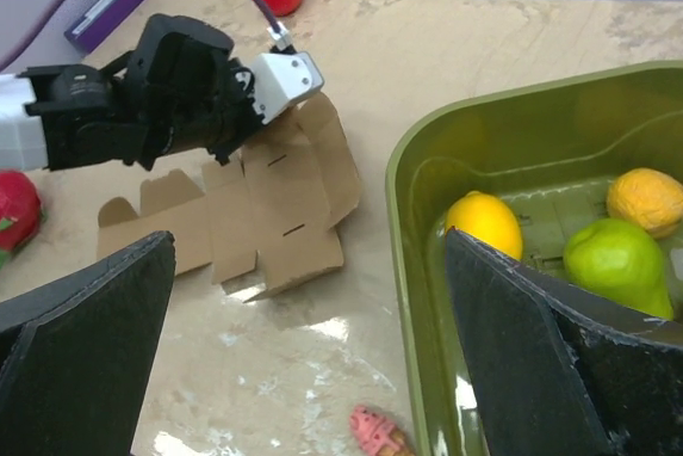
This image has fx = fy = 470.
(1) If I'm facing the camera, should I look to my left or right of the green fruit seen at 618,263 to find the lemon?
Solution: right
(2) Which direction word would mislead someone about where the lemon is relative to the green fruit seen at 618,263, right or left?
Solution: right
